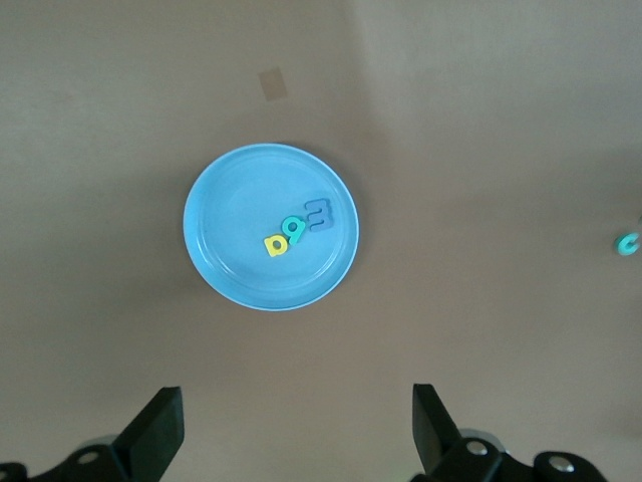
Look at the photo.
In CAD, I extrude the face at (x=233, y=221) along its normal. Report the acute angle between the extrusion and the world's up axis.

Roughly 2°.

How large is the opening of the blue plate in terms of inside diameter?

Roughly 7.4 inches.

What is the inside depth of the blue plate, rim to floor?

Roughly 0.8 inches.

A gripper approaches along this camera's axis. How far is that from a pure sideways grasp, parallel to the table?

Roughly 71°.

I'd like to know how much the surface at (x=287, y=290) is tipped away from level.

Roughly 25°.

